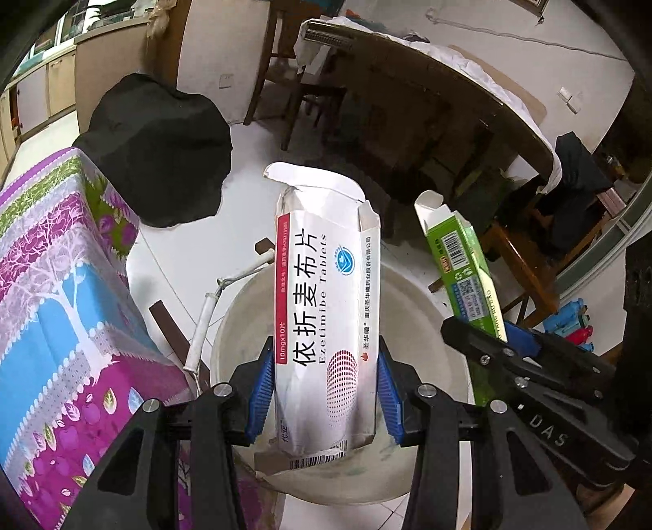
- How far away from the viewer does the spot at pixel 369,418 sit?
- about 9.7 cm
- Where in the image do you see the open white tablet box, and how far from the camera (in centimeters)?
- 326,310, 9.4 cm
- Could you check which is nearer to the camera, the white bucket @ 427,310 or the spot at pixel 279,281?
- the spot at pixel 279,281
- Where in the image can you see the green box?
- 460,269
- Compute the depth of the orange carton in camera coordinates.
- not in frame
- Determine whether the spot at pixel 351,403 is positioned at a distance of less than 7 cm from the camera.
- nope
